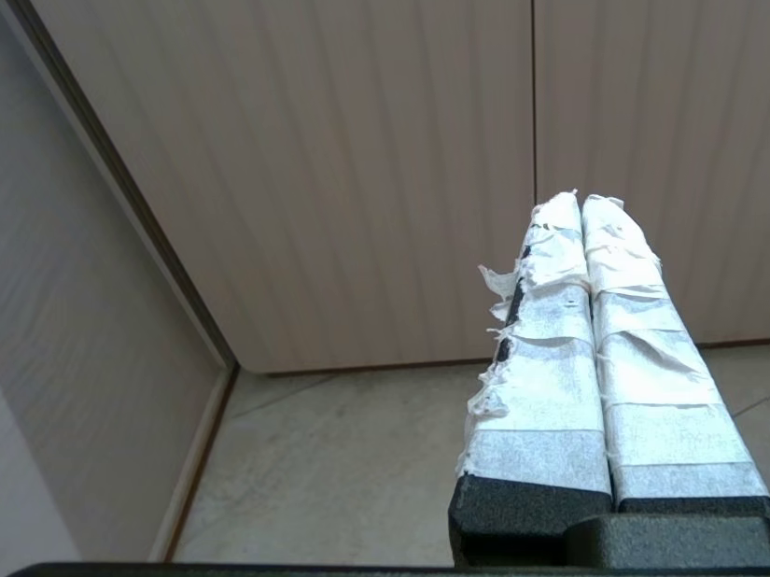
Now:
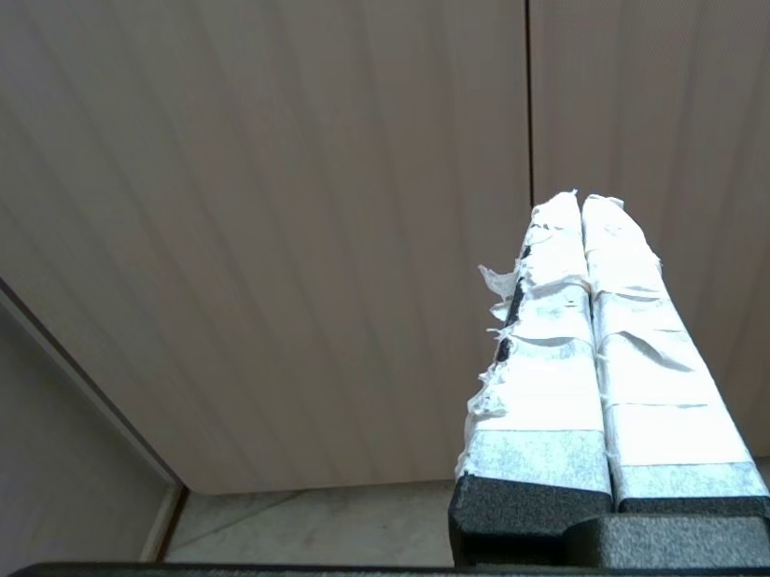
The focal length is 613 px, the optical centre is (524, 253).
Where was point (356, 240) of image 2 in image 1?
[395, 116]
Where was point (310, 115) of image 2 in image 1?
[367, 5]
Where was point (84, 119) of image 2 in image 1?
[198, 8]
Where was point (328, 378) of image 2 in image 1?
[365, 250]
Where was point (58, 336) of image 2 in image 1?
[149, 208]
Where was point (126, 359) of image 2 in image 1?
[202, 231]
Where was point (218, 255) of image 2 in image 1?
[287, 129]
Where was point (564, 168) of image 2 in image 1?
[556, 54]
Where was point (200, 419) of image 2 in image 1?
[256, 292]
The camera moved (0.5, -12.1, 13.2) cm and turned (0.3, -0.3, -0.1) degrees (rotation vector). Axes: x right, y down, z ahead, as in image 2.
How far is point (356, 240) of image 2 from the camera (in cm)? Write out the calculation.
Same point in image 1: (395, 116)
Lens distortion: small
Corrected for the turn = (395, 116) rotated by (-0.3, 0.3, 0.1) degrees = (399, 119)
Parallax in y = 119 − 240 = -121 px
Pixels from centre = 119 − 253 = -134 px
Depth = (focal length × move down − pixels from centre × move ahead) ÷ parallax = (613 × (-12.1) − (-134) × 13.2) ÷ (-121) = (-7417.3 − (-1768.8)) ÷ (-121) = -5648.5 ÷ (-121) = 46.7 cm
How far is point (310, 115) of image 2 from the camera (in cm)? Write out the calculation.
Same point in image 1: (367, 5)
Lens distortion: small
Corrected for the turn = (367, 5) rotated by (-0.3, 0.3, 0.1) degrees = (371, 9)
Parallax in y = 9 − 115 = -106 px
Pixels from centre = 9 − 253 = -244 px
Depth = (focal length × move down − pixels from centre × move ahead) ÷ parallax = (613 × (-12.1) − (-244) × 13.2) ÷ (-106) = (-7417.3 − (-3220.8)) ÷ (-106) = -4196.5 ÷ (-106) = 39.6 cm
